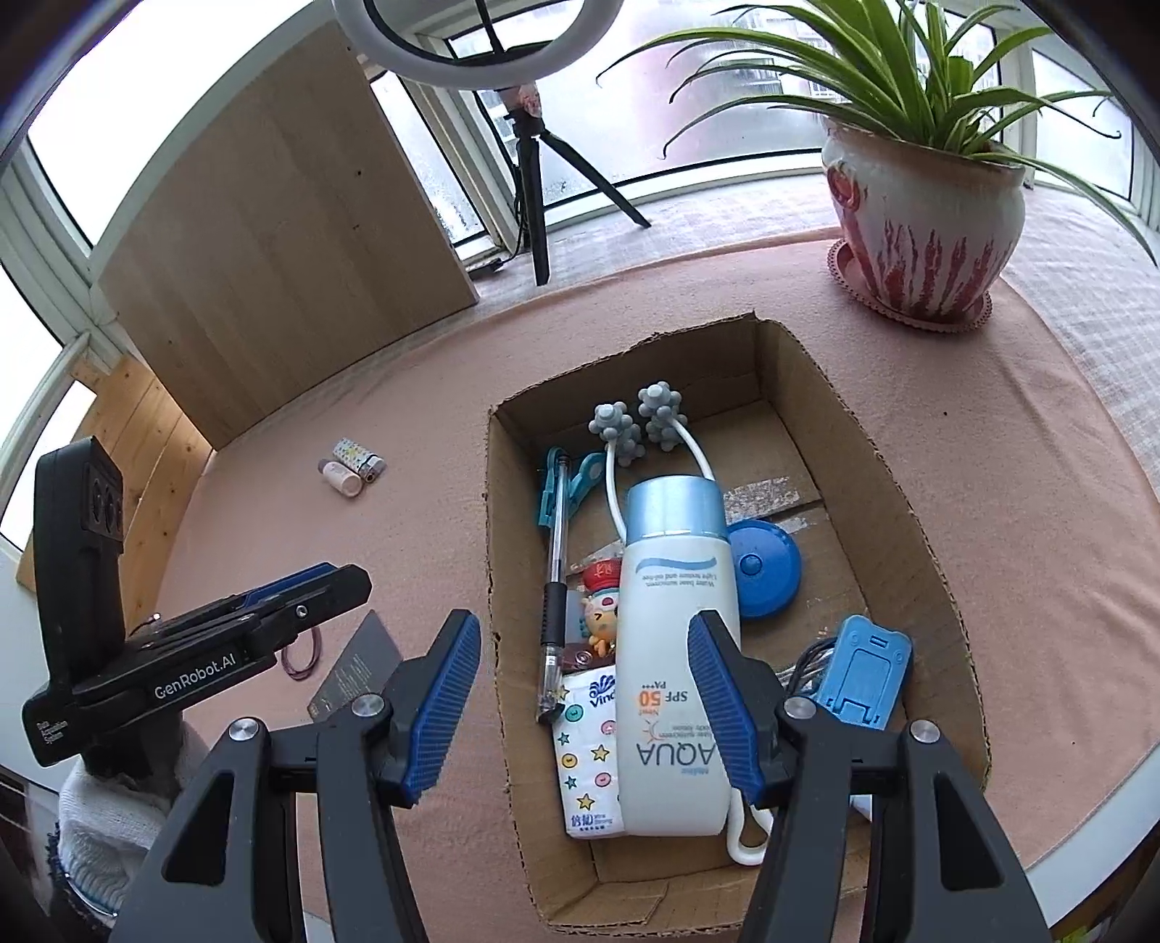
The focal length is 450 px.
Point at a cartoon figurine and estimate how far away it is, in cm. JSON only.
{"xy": [602, 577], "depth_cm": 21.3}
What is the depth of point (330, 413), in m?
0.45
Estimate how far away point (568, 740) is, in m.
0.16
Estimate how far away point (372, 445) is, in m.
0.38
